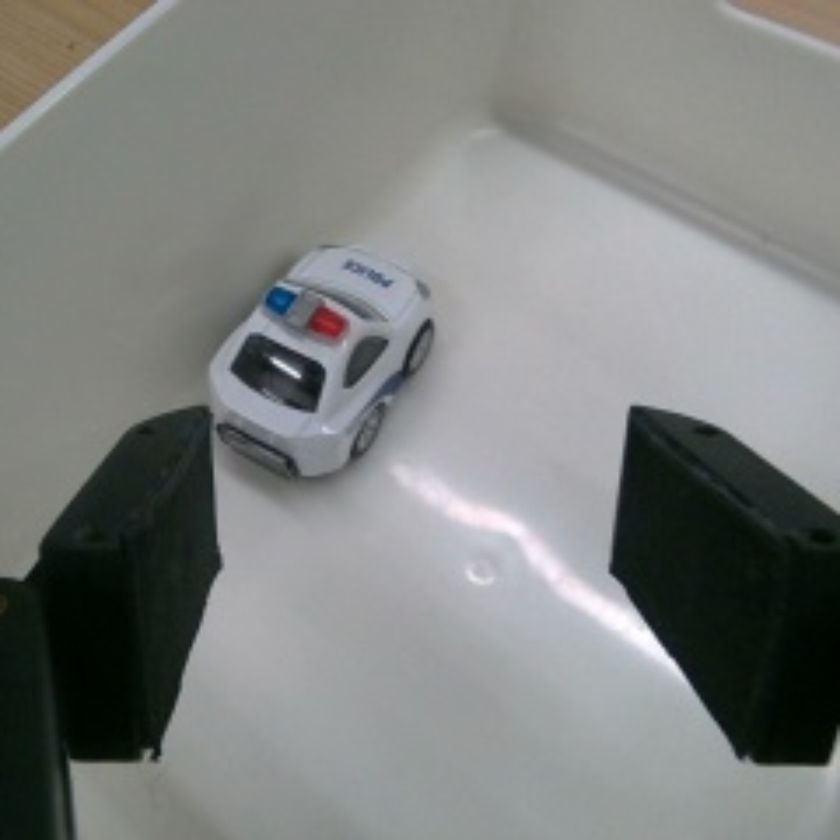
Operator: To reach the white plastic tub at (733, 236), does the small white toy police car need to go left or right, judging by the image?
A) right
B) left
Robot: A)
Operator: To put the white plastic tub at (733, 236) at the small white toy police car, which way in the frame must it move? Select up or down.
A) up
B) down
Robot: B)
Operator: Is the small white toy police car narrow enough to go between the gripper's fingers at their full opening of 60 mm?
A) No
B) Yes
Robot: B)
